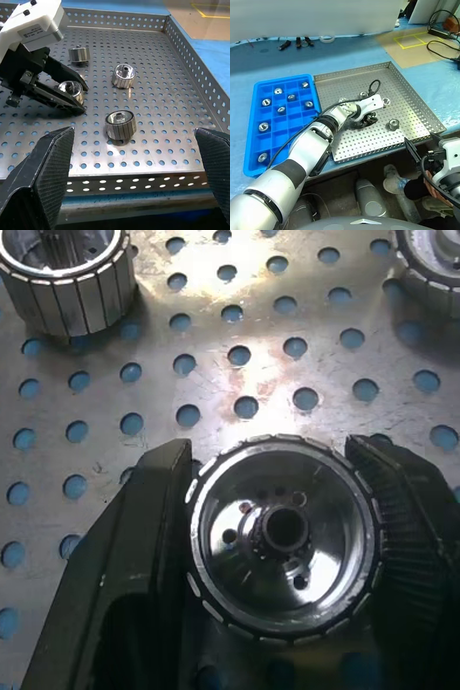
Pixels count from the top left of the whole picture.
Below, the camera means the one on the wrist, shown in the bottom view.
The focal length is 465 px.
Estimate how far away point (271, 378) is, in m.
0.126
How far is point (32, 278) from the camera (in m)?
0.116
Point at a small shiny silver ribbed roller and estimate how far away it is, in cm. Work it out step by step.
Position in the image: (280, 534)
Edge pixels: (282, 434), (285, 644)
Size in the image = sqrt((285 - 282)**2 + (644 - 434)**2) = 210 px
True size ~ 3.9 cm
Depth = focal length * true size / size in the image = 465 * 3.9 / 210 = 8.6 cm
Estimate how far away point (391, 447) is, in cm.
10.1
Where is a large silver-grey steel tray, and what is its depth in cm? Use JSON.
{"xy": [230, 361], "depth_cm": 13.0}
